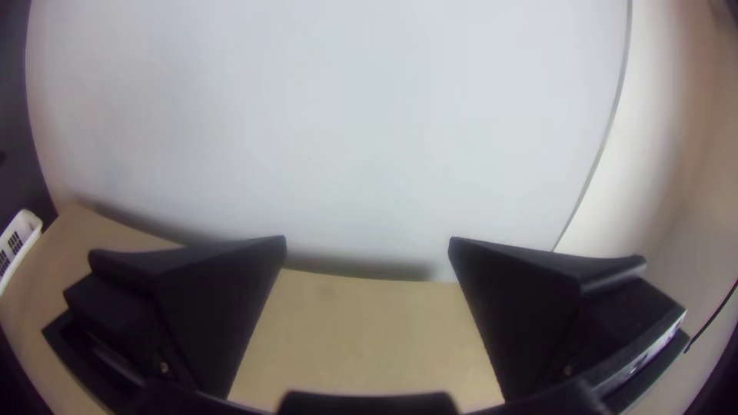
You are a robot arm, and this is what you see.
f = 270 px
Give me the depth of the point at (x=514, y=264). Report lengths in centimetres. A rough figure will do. 6
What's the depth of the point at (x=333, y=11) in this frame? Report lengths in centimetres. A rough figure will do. 36
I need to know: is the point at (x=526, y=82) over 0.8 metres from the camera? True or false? false
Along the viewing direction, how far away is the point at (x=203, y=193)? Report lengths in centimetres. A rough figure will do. 52
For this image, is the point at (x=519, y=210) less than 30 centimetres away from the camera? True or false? false
